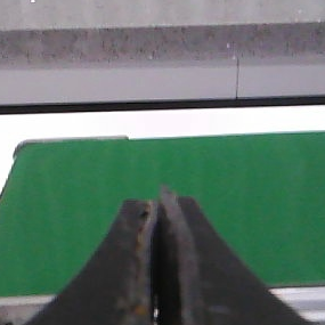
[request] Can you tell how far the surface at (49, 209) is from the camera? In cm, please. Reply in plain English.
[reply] The camera sees the surface at (49, 209) at a depth of 32.9 cm.
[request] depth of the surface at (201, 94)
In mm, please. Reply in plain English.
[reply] In camera coordinates, the surface at (201, 94) has a depth of 586 mm.
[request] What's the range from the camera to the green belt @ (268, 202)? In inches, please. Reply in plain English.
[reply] The estimated depth of the green belt @ (268, 202) from the camera is 12.8 in.
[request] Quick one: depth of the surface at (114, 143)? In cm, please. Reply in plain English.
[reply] In this image, the depth of the surface at (114, 143) is roughly 39.1 cm.
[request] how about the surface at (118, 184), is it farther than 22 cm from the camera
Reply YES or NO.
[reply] YES
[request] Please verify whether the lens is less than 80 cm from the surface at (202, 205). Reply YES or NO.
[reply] YES
